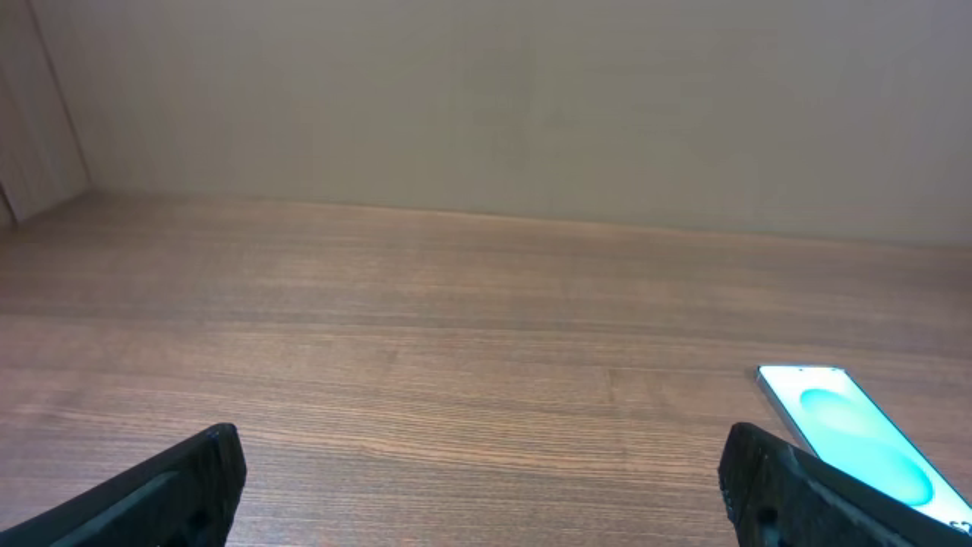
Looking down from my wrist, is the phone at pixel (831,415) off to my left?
No
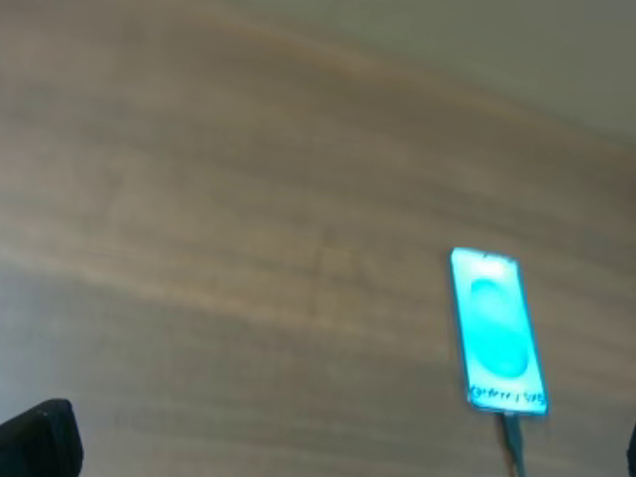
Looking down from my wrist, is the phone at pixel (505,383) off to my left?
No
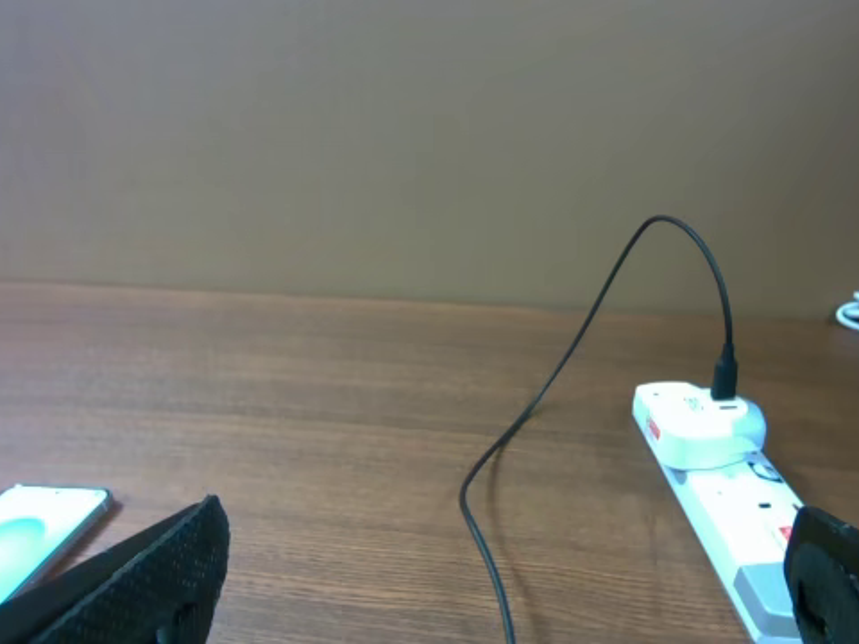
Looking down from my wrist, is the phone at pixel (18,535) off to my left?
Yes
